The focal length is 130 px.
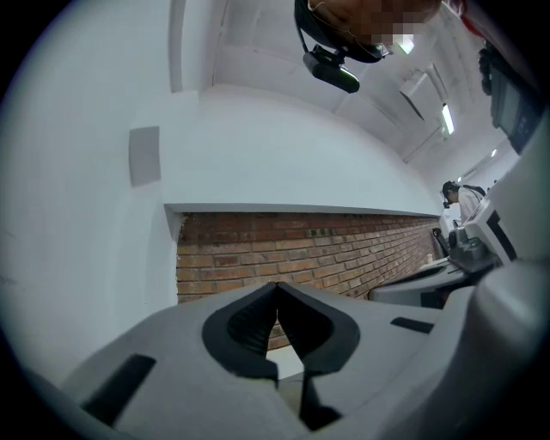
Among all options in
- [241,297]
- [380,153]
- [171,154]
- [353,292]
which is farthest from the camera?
[380,153]

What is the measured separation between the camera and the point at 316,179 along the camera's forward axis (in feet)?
2.394

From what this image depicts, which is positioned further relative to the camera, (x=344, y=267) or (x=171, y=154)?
(x=344, y=267)

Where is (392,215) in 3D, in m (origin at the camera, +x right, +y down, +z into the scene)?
(1.304, -0.043, 1.140)

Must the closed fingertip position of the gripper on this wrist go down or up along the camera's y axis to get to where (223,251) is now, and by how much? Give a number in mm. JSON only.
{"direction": "down", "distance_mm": 98}

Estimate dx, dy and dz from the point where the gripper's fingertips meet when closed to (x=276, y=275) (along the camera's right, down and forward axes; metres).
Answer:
(0.001, 0.219, 0.485)

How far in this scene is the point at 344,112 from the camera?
59.98 inches

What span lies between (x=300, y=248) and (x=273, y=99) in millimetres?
1594

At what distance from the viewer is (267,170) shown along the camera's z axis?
2.112 ft

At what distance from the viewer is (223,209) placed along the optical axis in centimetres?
56.5

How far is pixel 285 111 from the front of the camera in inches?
41.57

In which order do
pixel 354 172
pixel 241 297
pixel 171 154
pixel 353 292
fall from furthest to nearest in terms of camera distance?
pixel 354 172 → pixel 353 292 → pixel 171 154 → pixel 241 297

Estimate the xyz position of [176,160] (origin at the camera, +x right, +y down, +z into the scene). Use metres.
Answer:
(-0.475, -0.288, 0.510)

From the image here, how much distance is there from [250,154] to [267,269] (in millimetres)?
609

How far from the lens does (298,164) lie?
0.735 metres

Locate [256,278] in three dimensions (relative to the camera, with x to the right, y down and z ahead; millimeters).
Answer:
(-82, 277, 564)

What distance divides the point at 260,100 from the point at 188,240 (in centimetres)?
142.4

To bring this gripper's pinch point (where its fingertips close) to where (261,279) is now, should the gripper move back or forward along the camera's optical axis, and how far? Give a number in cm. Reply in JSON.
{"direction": "forward", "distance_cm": 45.9}

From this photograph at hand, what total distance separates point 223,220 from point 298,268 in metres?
0.457

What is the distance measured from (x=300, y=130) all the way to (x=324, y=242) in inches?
35.67

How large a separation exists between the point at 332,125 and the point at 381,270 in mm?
1583

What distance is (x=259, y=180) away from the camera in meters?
0.605

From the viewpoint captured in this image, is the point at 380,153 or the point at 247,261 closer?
the point at 247,261

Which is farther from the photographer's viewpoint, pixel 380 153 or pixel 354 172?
pixel 380 153

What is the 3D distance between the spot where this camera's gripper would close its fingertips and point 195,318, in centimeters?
7.6

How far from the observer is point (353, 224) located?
2.893 ft

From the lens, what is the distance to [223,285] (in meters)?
0.512
